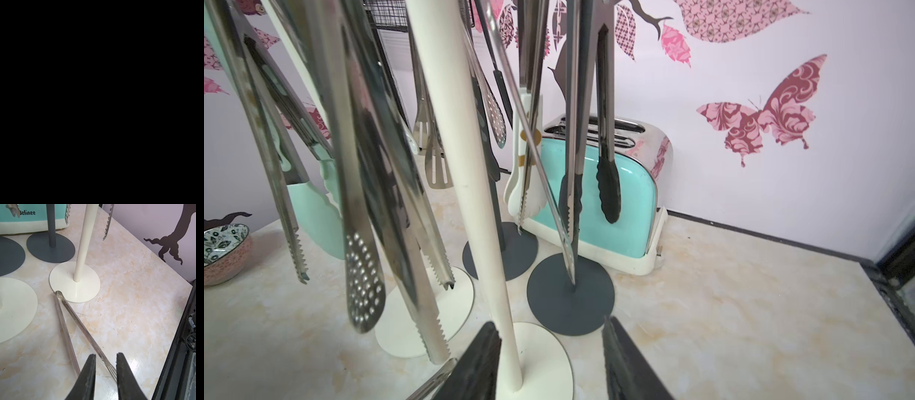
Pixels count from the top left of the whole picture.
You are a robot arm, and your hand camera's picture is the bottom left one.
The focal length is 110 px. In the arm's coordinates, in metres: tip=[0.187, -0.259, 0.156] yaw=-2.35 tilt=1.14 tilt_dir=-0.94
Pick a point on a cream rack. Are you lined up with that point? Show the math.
Cream rack: pixel (81, 246)
Where the gripper would land if lowered vertically: (81, 373)
Gap right in the picture: about -0.041 m
Gap up in the picture: about 0.204 m
Picture right, in the arm's axes = (cos(yaw), sin(yaw)) = (cos(-2.35), sin(-2.35)) = (-0.703, -0.711)
Picture up, in the arm's axes = (-sin(yaw), cos(yaw)) = (0.711, -0.703)
Move = gap right * picture right + gap up * picture up = -0.041 * (-0.703, -0.711) + 0.204 * (0.711, -0.703) = (0.174, -0.114) m
Goal = tip + move = (0.187, -0.259) + (0.174, -0.114) = (0.361, -0.373) m
Distance to move = sqrt(0.174^2 + (-0.114)^2) = 0.208 m
Lined up (within 0.02 m)? 0.208 >= 0.02, so no
